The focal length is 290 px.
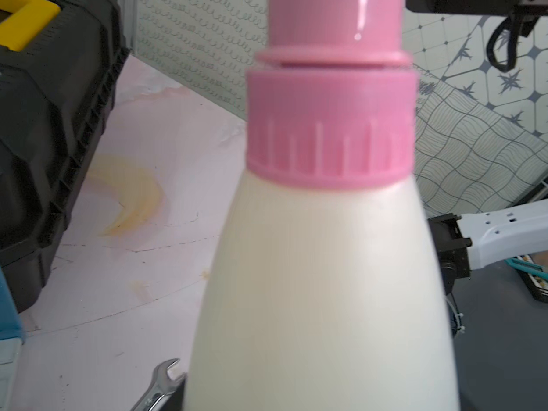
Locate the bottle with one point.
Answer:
(324, 307)

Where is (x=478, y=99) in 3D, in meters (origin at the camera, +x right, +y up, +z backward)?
(0.426, 0.208, -0.557)

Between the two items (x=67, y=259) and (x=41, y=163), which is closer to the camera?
(x=41, y=163)

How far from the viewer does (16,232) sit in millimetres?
252

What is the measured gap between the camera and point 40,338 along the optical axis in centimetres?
31.2

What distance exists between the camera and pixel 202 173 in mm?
535

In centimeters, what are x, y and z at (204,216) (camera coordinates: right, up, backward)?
(-10.2, -1.5, -47.3)

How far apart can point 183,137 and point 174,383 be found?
40.0cm

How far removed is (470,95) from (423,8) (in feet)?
1.583

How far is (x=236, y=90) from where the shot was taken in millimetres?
751

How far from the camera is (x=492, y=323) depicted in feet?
1.662

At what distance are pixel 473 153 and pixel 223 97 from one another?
61.8 cm

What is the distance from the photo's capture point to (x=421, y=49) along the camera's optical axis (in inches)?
21.63

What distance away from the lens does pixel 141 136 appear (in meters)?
0.547

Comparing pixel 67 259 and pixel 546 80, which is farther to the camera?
pixel 546 80

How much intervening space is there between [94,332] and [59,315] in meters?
0.037

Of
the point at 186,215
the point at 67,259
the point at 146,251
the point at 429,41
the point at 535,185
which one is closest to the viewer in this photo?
the point at 67,259

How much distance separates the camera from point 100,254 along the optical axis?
0.385 meters
